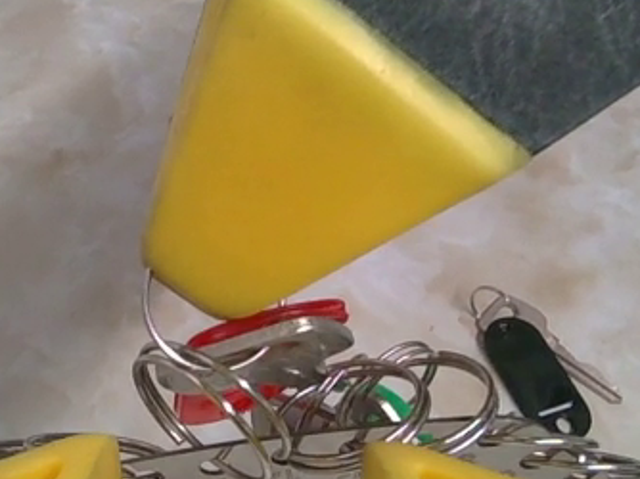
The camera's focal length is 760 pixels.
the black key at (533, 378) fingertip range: 7.7 in.
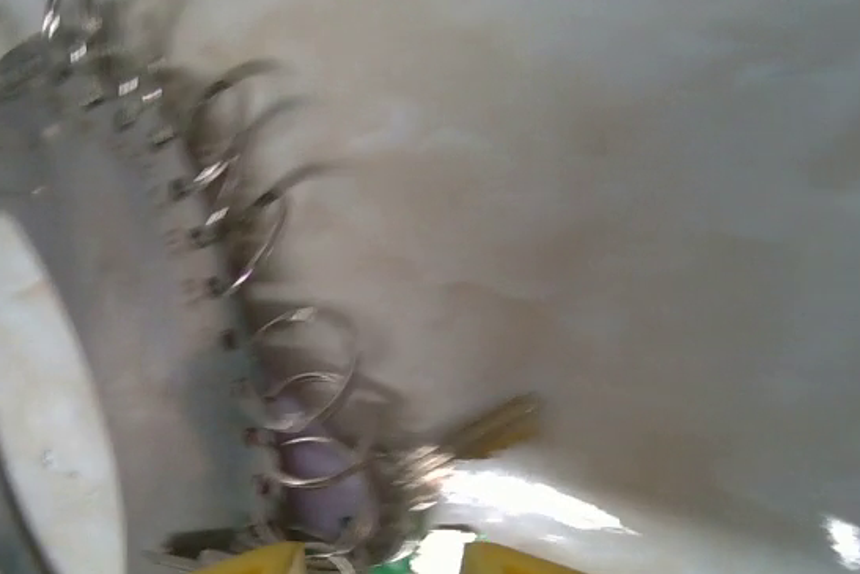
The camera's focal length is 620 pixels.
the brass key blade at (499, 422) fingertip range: 1.3 in.
